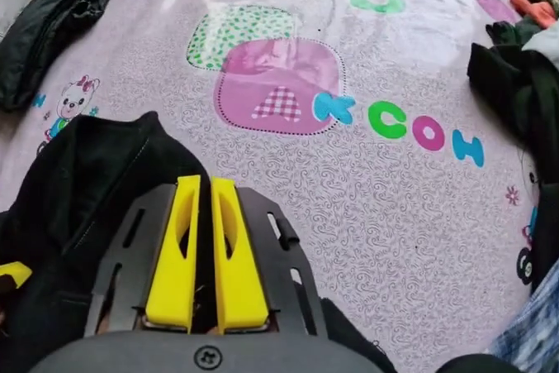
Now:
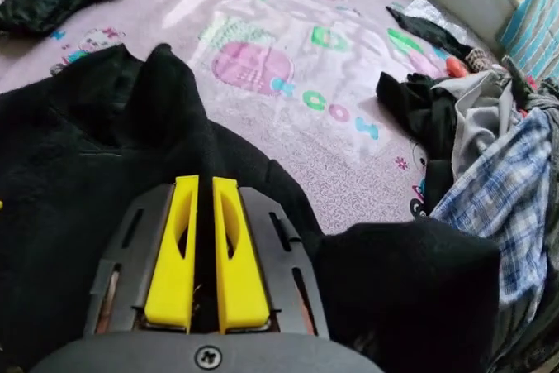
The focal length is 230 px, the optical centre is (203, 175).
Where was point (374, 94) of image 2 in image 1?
[465, 79]
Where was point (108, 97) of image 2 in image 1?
[81, 213]
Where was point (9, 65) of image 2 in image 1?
[6, 148]
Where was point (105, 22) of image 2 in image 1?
[79, 69]
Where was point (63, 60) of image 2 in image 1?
[45, 136]
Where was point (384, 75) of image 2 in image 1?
[475, 47]
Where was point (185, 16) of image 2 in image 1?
[167, 26]
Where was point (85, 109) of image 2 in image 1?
[64, 230]
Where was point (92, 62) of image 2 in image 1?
[54, 159]
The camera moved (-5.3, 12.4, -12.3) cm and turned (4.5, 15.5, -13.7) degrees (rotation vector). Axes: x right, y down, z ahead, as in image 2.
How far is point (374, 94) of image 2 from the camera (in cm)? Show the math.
In image 1: (465, 79)
Lens distortion: too large to triangulate
Estimated depth ≈ 35.4 cm
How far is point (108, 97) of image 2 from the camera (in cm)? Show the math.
In image 1: (81, 213)
Lens distortion: too large to triangulate
Estimated depth ≈ 29.3 cm
